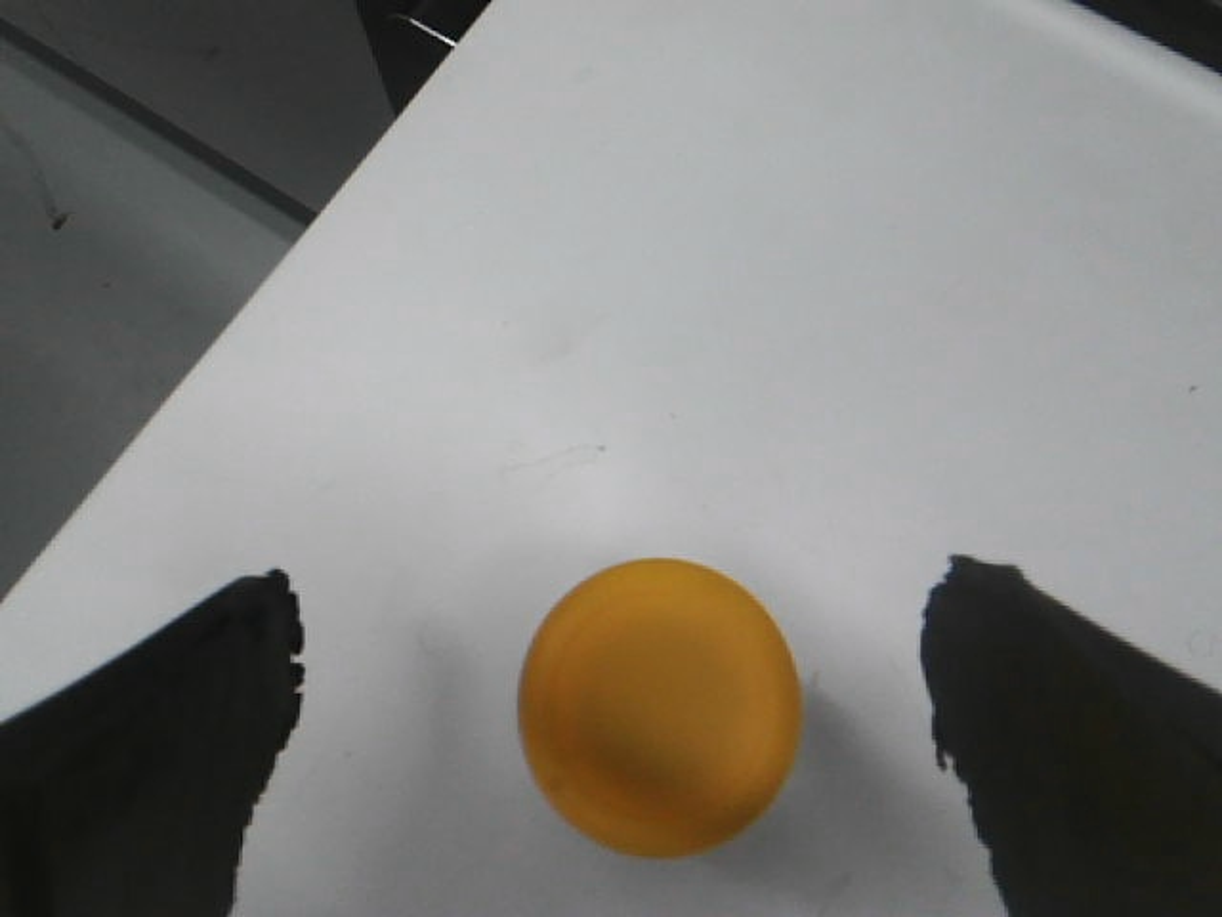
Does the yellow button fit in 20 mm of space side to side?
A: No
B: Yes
A: No
